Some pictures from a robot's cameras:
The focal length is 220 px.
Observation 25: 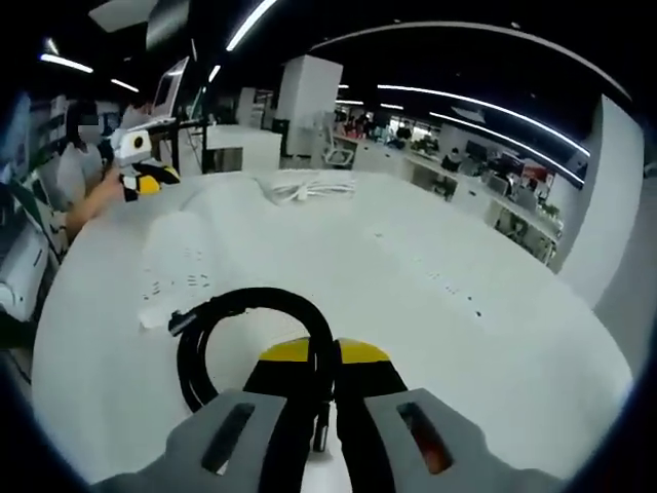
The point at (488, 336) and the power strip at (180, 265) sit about 42.5 centimetres from each other.
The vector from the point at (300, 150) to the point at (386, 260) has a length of 450.3 centimetres.
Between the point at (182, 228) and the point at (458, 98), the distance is 549.8 centimetres.
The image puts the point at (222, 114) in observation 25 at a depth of 384.6 centimetres.
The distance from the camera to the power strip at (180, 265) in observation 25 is 23.8 centimetres.
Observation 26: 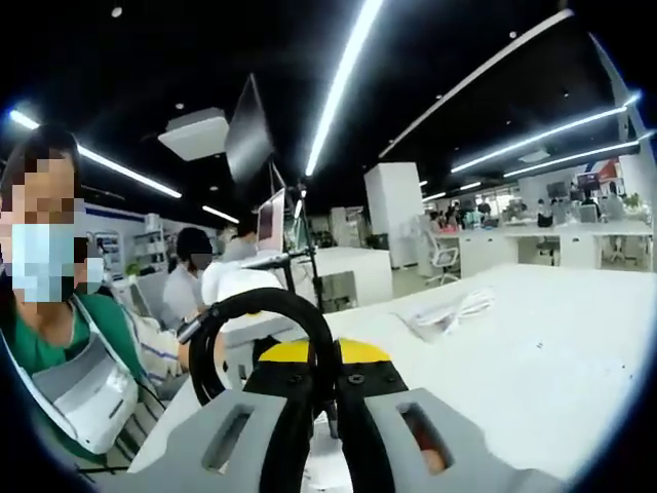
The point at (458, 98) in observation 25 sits 334.6 centimetres from the camera.
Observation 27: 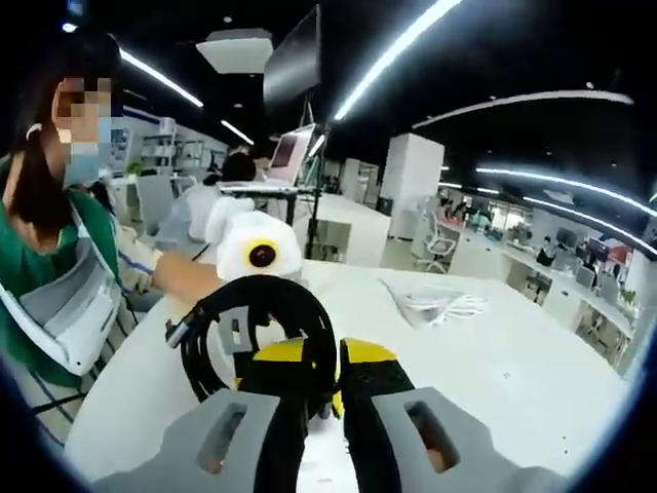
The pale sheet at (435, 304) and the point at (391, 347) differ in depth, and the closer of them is the point at (391, 347).
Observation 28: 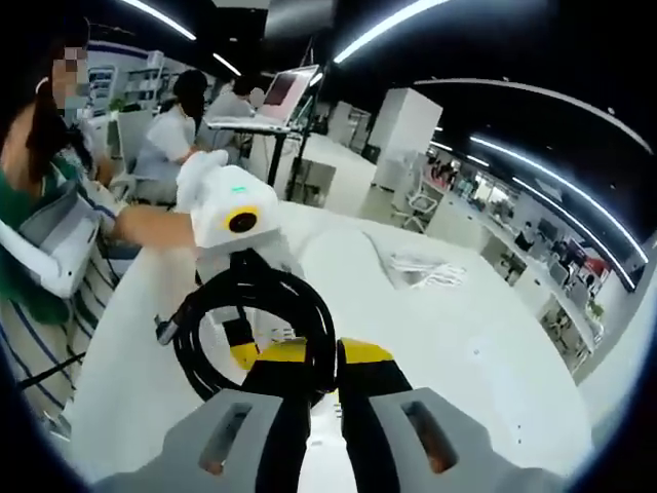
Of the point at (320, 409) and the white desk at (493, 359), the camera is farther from the white desk at (493, 359).
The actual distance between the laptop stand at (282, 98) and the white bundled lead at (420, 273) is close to 71.0 centimetres.
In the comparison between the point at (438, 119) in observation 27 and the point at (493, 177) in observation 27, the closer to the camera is the point at (438, 119) in observation 27.
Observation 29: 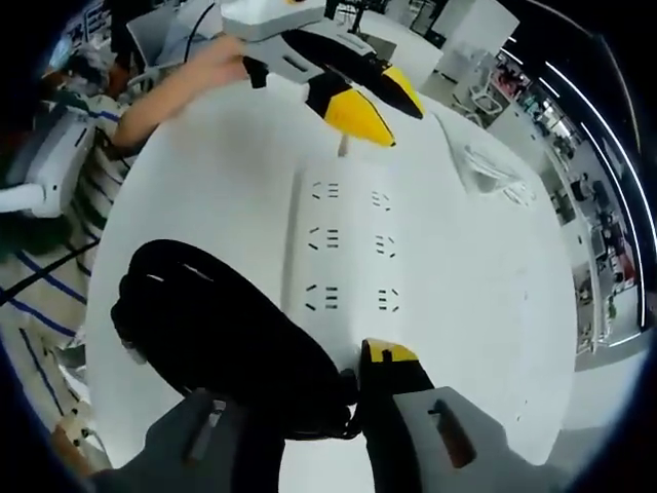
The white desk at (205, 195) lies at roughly 18.1 centimetres from the camera.
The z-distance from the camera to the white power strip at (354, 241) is 17.1 centimetres.
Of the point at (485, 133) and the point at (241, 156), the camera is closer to the point at (241, 156).
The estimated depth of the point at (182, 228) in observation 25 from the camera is 30.4 centimetres.
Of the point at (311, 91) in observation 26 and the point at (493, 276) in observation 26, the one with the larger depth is the point at (311, 91) in observation 26.
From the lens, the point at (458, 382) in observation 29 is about 17.2 centimetres away.
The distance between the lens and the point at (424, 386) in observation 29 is 6.1 centimetres.
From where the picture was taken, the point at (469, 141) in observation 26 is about 354.0 centimetres away.
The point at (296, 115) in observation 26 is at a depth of 263.8 centimetres.
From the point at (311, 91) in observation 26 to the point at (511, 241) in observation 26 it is 291.9 centimetres.
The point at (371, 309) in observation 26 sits 59.7 centimetres from the camera.
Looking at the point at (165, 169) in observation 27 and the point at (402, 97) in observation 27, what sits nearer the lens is the point at (402, 97) in observation 27.
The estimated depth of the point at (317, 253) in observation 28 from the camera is 42.4 centimetres.
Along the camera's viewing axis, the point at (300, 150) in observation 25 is 429.2 centimetres out.
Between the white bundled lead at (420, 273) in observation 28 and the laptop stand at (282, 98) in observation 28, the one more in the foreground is the white bundled lead.
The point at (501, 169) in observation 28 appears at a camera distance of 361.8 centimetres.
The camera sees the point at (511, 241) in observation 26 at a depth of 176.9 centimetres.
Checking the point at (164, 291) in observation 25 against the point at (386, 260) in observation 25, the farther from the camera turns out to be the point at (386, 260) in observation 25.
